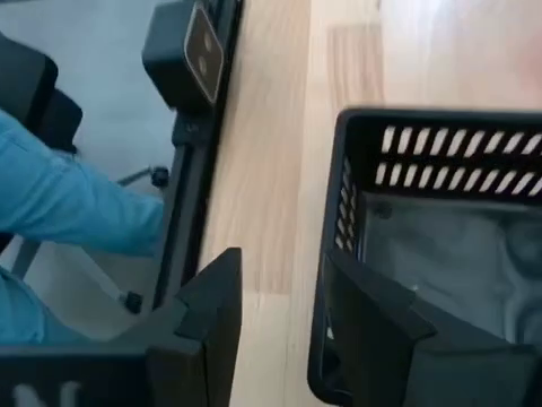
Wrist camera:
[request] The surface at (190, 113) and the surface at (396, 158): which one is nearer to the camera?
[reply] the surface at (396, 158)
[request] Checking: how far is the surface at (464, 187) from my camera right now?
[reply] 7.2 inches
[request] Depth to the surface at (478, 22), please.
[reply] 9.3 inches
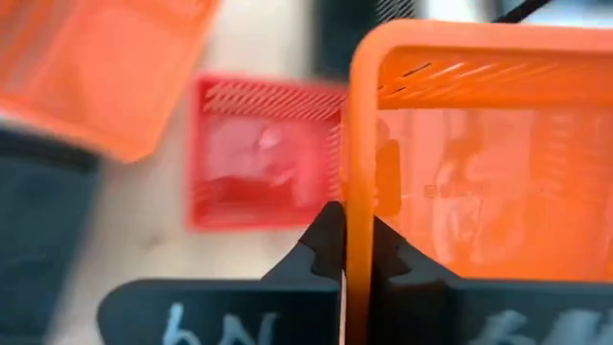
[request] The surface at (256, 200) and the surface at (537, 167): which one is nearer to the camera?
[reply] the surface at (537, 167)
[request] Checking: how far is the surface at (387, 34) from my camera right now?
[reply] 2.8 inches
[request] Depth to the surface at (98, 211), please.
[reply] 9.5 inches
